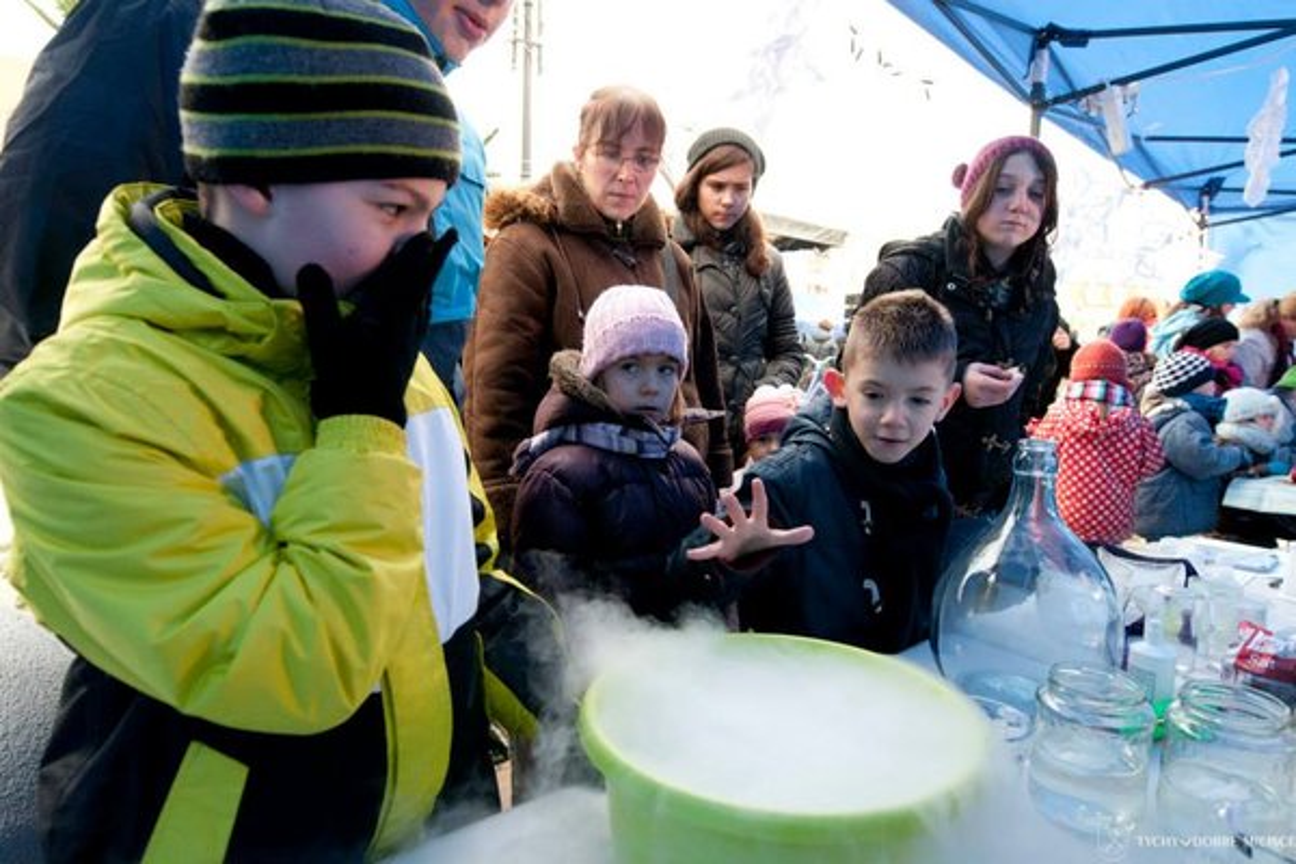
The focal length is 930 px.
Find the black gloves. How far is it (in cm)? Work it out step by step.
Pixel: (370, 331)
Endpoints: (322, 417), (424, 232)
Size in the image = √((424 - 322)² + (417 - 232)²) = 211 px
Physical size ≈ 17.8 cm
Distance = focal length · physical size / size in the image = 930 · 17.8 / 211 = 78.5 cm
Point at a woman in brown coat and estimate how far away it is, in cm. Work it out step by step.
Pixel: (569, 277)
Endpoints: (508, 523), (633, 91)
Size in the image = √((633 - 508)² + (523 - 91)²) = 450 px
Physical size ≈ 81.1 cm
Distance = focal length · physical size / size in the image = 930 · 81.1 / 450 = 167.6 cm
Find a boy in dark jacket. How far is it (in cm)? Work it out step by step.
Pixel: (854, 493)
Endpoints: (798, 631), (927, 299)
Size in the image = √((927 - 798)² + (631 - 299)²) = 356 px
Physical size ≈ 48.9 cm
Distance = focal length · physical size / size in the image = 930 · 48.9 / 356 = 127.7 cm
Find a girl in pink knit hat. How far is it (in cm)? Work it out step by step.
Pixel: (990, 314)
Endpoints: (955, 551), (999, 141)
Size in the image = √((999 - 955)² + (551 - 141)²) = 412 px
Physical size ≈ 77.6 cm
Distance = focal length · physical size / size in the image = 930 · 77.6 / 412 = 175.2 cm
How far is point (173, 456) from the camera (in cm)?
72.2
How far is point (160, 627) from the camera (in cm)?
67.6
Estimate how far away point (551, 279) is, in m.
1.669
